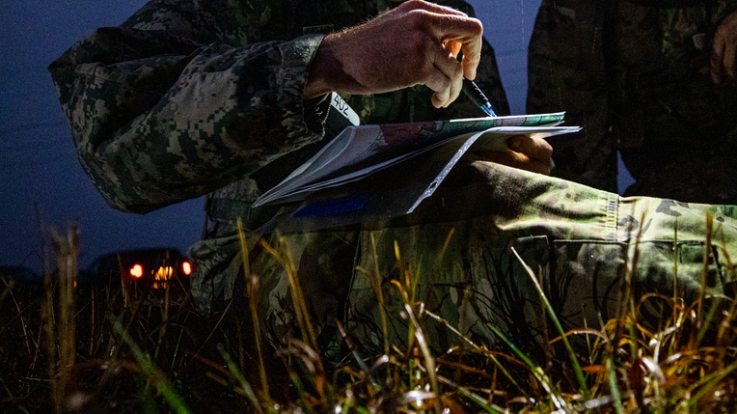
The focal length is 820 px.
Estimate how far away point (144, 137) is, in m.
1.009
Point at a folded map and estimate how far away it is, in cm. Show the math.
Pixel: (385, 151)
Edges: (255, 203), (564, 116)
Size in pixels = √((564 - 255)² + (203 - 116)²) = 321 px
Actual size ≈ 32.6 cm
Depth = focal length × actual size / size in pixels = 820 × 32.6 / 321 = 83.3 cm
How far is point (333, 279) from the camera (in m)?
0.887
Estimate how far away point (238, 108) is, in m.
0.970
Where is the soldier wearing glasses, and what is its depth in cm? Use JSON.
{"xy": [393, 65], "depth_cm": 97.5}
